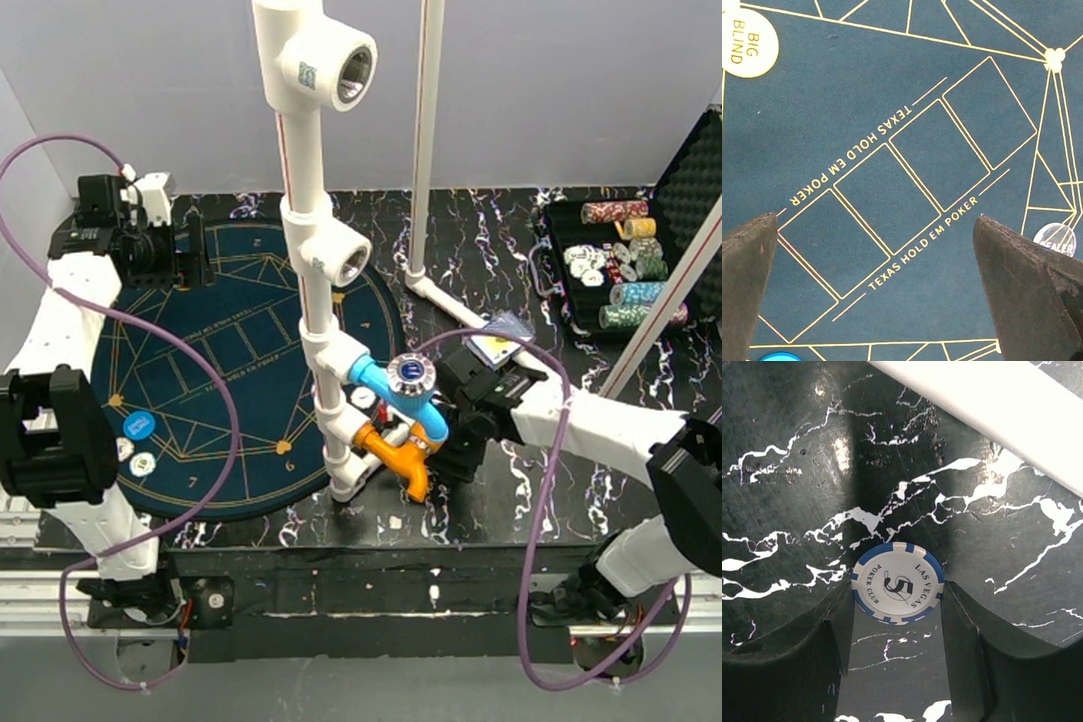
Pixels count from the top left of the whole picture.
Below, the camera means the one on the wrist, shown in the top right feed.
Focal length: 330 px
Input: Can you see if the dealer button at 1054,240 is left of the fingertips? Answer in JSON.
Output: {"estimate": false}
Input: Which way is the big blind button at 744,43, left or right of the gripper jaws? Answer in JSON.
Output: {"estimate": "left"}
Input: how far ahead along the gripper direction is the dealer button at 1054,240
Give it in cm. Round it. Answer in JSON.
Output: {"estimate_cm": 9}
